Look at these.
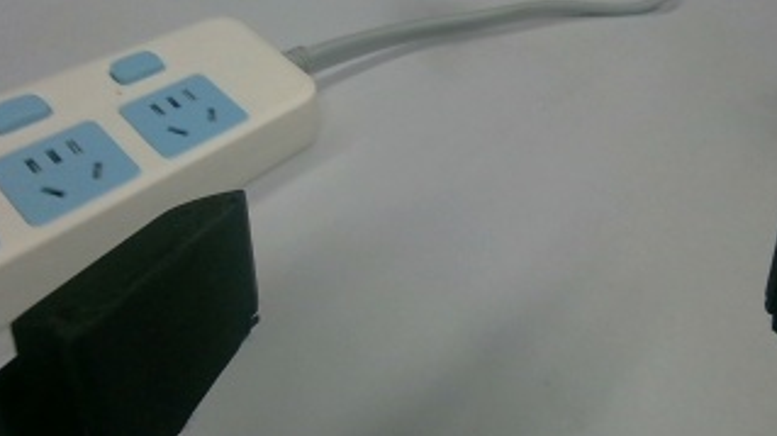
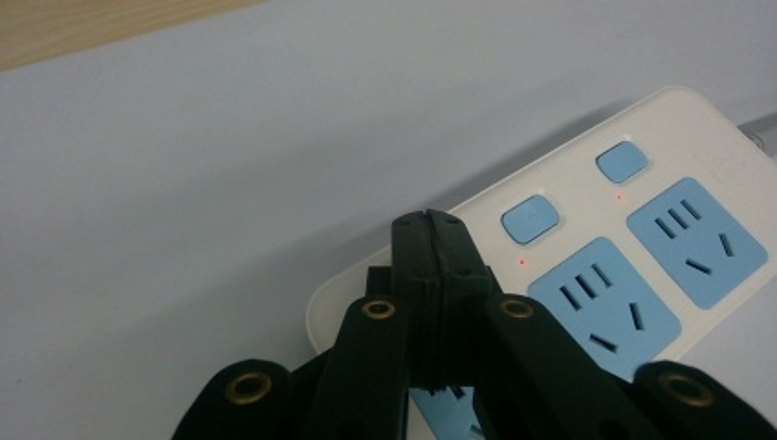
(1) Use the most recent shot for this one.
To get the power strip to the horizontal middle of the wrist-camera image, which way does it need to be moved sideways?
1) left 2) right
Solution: 1
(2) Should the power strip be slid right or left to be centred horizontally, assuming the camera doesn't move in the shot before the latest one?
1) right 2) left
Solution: 1
